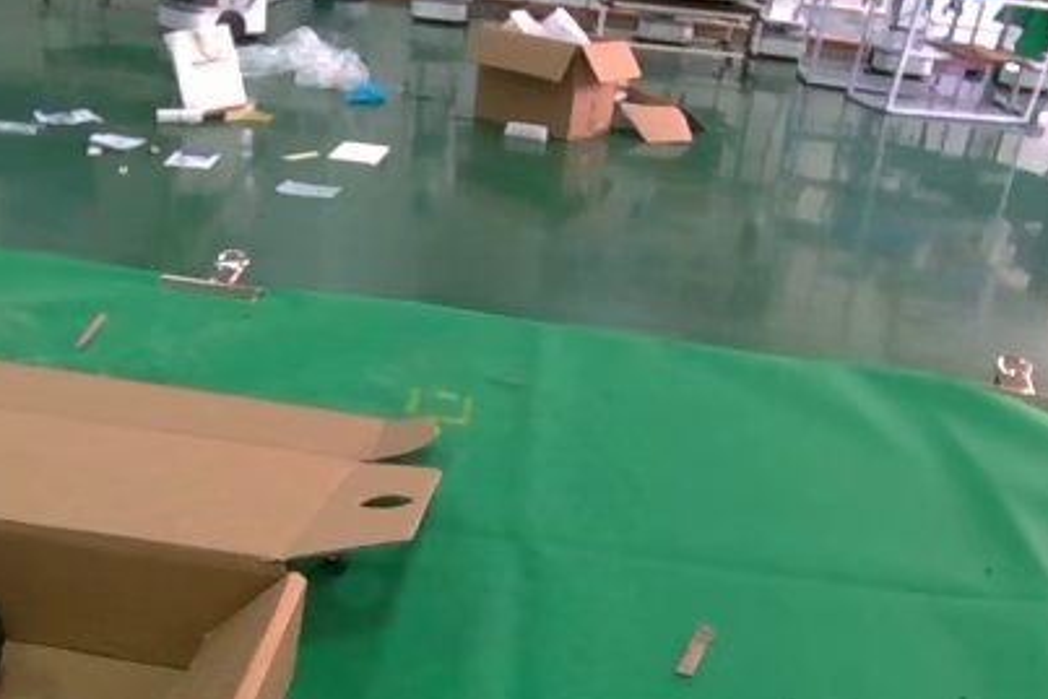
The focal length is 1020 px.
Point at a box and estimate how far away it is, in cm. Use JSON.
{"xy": [555, 84], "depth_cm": 400.3}
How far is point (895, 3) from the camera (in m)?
5.095
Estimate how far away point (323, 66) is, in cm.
452.6
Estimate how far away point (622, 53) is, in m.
4.071
